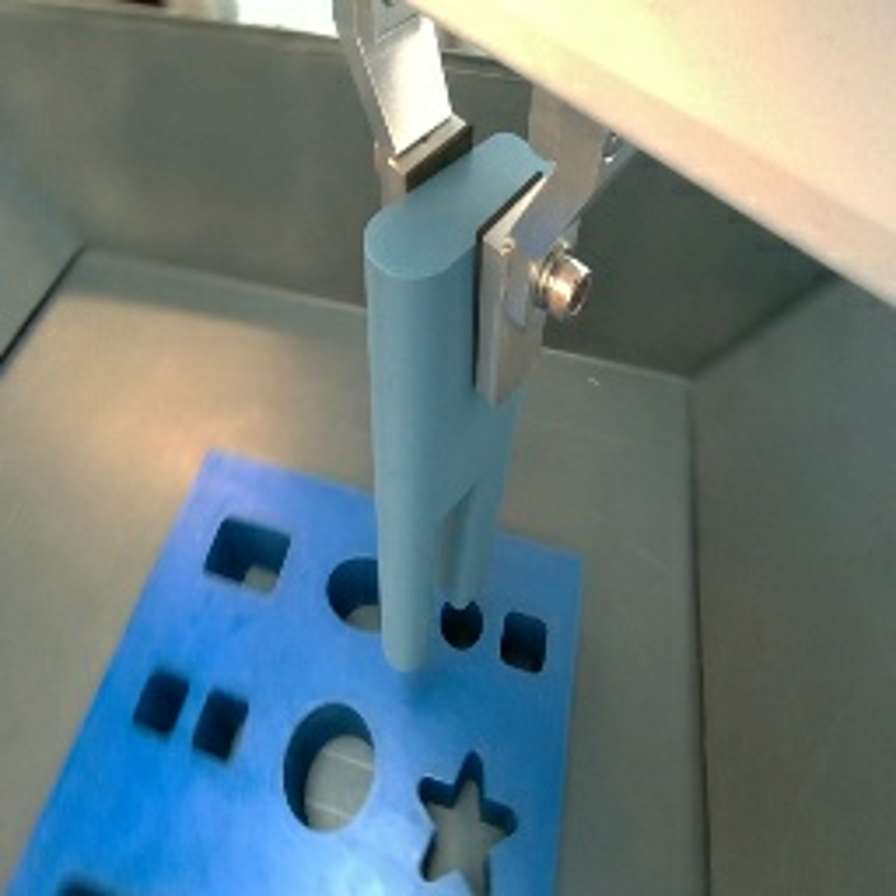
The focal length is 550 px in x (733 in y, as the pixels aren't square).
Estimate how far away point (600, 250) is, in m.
0.39
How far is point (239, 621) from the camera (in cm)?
28.5
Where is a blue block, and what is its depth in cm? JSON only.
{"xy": [183, 771], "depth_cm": 25.3}
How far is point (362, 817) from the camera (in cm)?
24.5
